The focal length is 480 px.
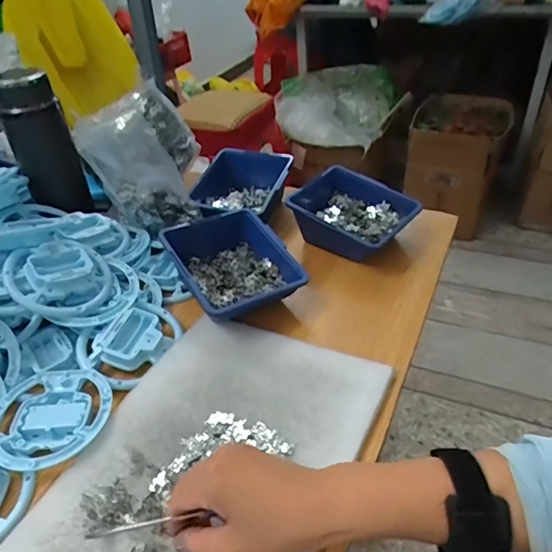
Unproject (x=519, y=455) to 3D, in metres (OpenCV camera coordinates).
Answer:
(0.155, 0.114, 0.308)

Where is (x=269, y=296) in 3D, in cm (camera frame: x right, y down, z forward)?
(-0.7, 2.2, 50.5)

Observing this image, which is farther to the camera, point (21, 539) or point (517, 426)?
point (517, 426)

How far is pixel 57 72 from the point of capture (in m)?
1.671

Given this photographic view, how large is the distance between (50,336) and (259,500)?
320 millimetres

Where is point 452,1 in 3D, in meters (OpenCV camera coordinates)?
(0.493, -0.766, 1.352)

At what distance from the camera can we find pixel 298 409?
16.98 inches

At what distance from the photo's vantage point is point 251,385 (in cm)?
45.6

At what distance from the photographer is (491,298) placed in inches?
59.21

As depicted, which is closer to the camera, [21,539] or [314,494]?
[314,494]

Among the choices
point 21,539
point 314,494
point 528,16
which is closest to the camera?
point 314,494

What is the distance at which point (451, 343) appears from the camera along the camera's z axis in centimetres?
138.9

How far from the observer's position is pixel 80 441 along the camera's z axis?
0.411 meters

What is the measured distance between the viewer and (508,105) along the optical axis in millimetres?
1582

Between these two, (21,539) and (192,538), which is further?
(21,539)

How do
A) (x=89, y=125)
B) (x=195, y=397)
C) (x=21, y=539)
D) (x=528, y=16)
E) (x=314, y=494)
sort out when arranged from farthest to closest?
1. (x=528, y=16)
2. (x=89, y=125)
3. (x=195, y=397)
4. (x=21, y=539)
5. (x=314, y=494)

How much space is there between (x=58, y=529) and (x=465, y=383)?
1.151 meters

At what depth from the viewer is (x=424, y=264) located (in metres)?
0.599

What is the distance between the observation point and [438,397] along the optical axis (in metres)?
1.267

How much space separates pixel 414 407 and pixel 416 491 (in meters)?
1.006

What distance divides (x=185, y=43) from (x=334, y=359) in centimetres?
199.1

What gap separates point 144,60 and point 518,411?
3.838 feet

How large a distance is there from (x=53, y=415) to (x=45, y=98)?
1.239ft
